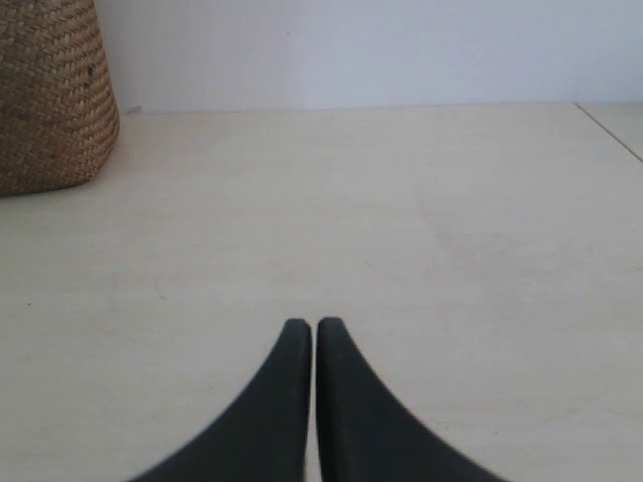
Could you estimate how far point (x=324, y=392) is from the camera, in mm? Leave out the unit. 89
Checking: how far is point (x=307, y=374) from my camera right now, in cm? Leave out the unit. 9.1
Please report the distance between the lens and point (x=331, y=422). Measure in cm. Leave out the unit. 7.7
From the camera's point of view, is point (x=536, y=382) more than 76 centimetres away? nope
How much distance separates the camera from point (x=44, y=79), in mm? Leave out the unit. 438
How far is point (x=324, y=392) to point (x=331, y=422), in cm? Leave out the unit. 1.2
